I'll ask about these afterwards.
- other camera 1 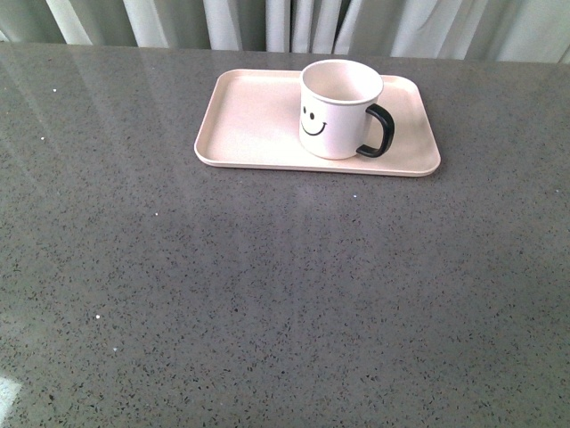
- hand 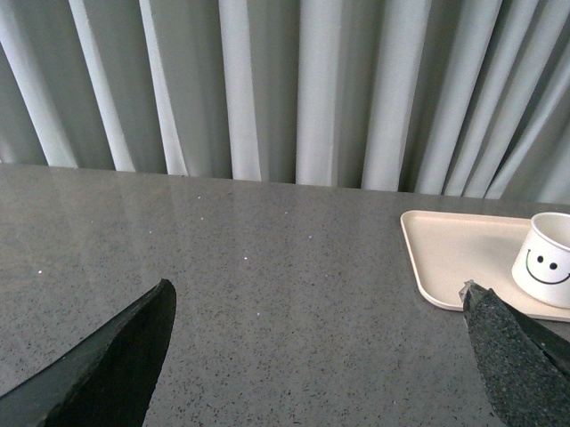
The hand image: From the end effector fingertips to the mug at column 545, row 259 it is 0.424 meters.
